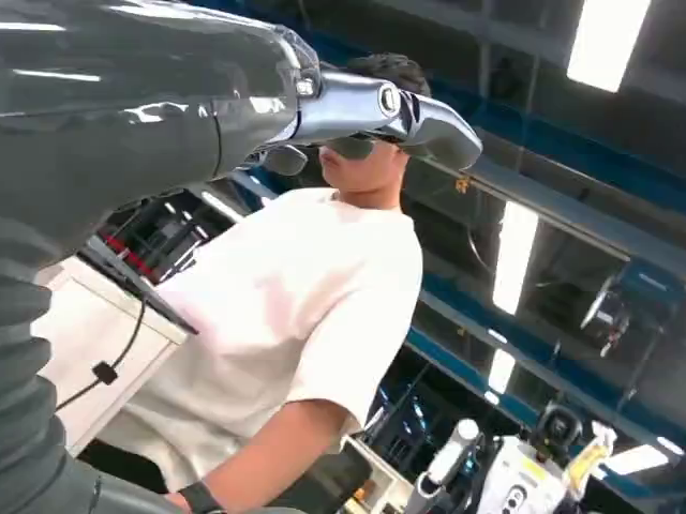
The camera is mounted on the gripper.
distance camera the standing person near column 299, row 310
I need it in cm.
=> 75.1
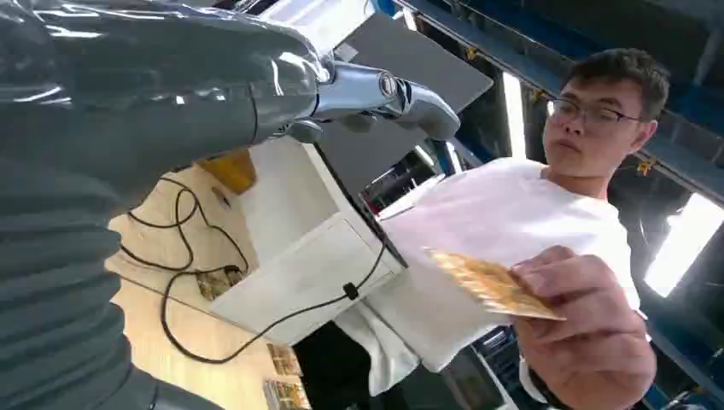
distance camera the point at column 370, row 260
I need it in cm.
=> 60.1
